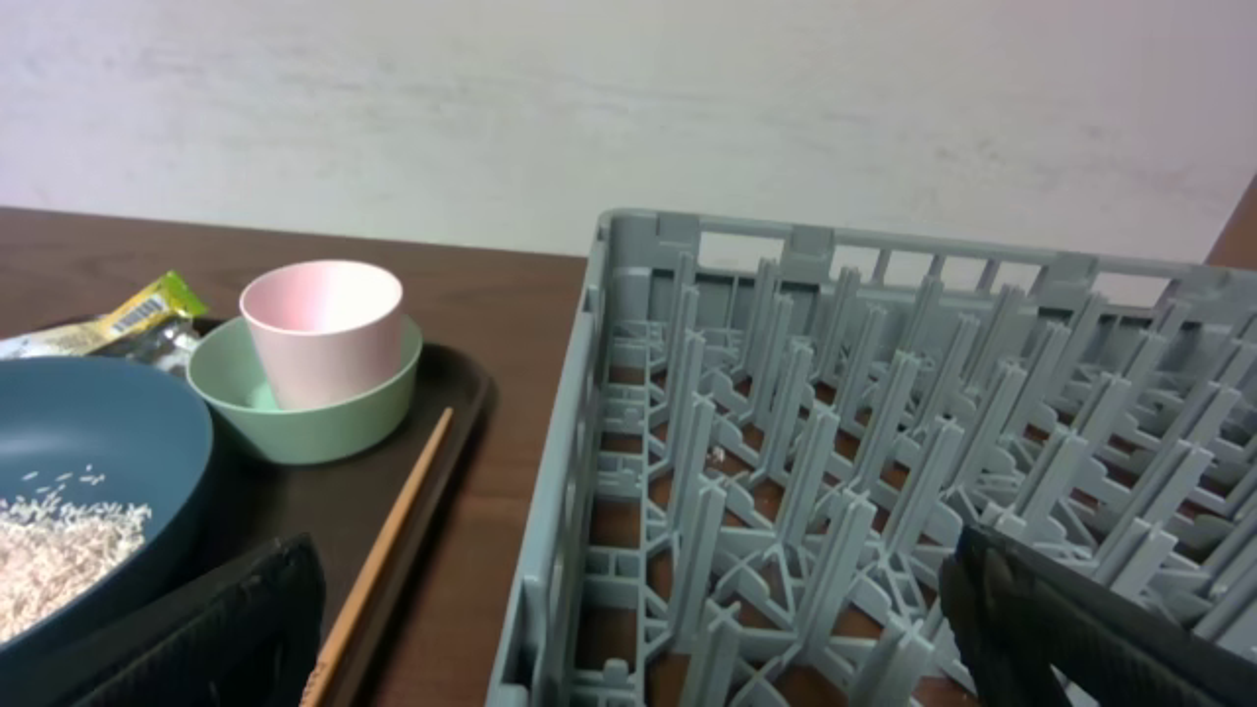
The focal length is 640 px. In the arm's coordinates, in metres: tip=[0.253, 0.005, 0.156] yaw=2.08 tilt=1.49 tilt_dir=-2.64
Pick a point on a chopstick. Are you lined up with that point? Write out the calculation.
Chopstick: pixel (383, 541)
Where the gripper would land if lowered vertically: below the picture
Error right in the picture ≈ -0.101 m
Error up in the picture ≈ 0.145 m
Picture right, in the arm's axes = (cos(yaw), sin(yaw)) = (cos(2.08), sin(2.08)) = (-0.487, 0.873)
Picture up, in the arm's axes = (-sin(yaw), cos(yaw)) = (-0.873, -0.487)
Move = error right × picture right + error up × picture up = -0.101 × (-0.487, 0.873) + 0.145 × (-0.873, -0.487) = (-0.077, -0.159) m
Target = tip + move = (0.253, 0.005) + (-0.077, -0.159) = (0.176, -0.154) m
Distance to move = √((-0.077)² + (-0.159)²) = 0.177 m
Lined up (within 0.02 m)? 0.177 ≥ 0.02, so no
